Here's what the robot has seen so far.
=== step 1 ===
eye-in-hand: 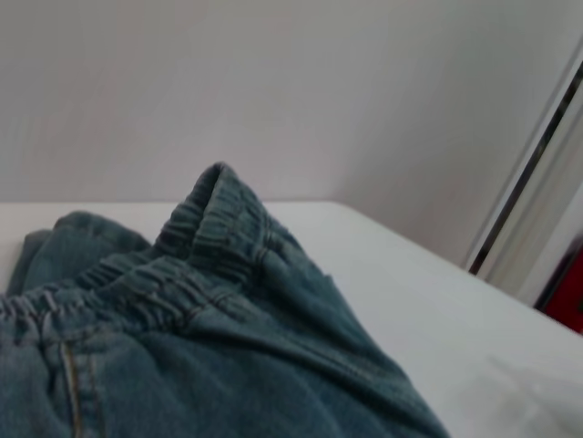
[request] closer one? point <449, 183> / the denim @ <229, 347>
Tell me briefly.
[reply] The denim @ <229, 347>, it seems.
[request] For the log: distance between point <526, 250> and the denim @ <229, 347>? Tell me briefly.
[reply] approx 1.981 m
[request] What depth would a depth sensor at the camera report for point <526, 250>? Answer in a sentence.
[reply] It's about 2.029 m away.
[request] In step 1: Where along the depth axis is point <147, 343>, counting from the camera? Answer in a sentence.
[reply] The camera is 0.256 m from point <147, 343>.
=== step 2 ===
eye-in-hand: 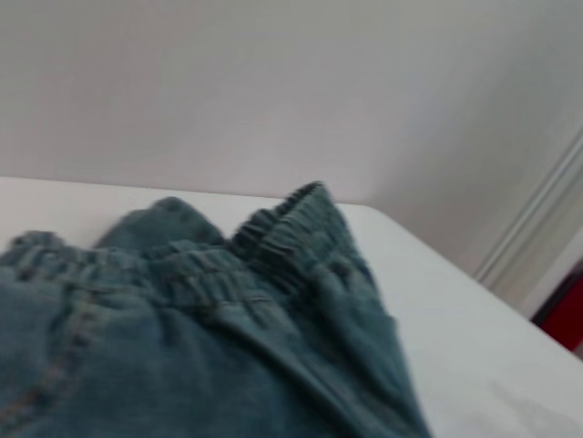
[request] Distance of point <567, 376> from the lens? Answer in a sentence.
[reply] The depth is 0.507 m.
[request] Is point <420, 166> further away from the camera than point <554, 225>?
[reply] No
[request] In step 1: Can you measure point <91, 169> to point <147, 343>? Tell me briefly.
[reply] About 0.220 m apart.
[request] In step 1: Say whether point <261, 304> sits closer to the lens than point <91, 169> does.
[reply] Yes
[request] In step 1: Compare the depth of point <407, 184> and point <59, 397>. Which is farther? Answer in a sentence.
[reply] I'd go with point <407, 184>.
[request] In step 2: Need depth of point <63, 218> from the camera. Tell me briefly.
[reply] 0.342 m, roughly.
